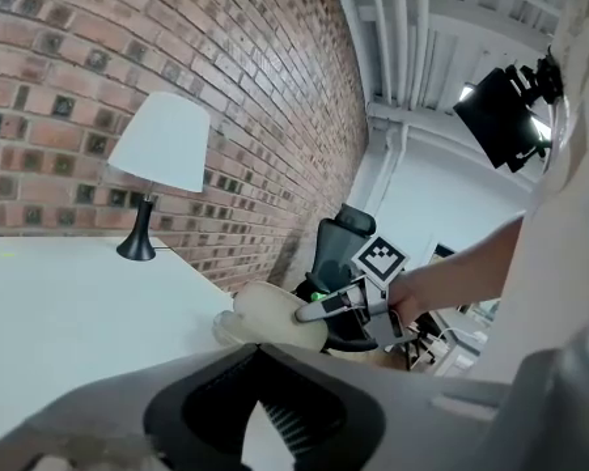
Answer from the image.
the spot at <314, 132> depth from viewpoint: 1215 mm
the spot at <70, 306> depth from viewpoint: 160 mm
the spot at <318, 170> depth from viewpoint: 1512 mm
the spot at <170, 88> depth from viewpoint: 383 mm
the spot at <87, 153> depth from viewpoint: 269 mm
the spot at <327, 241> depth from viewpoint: 1421 mm
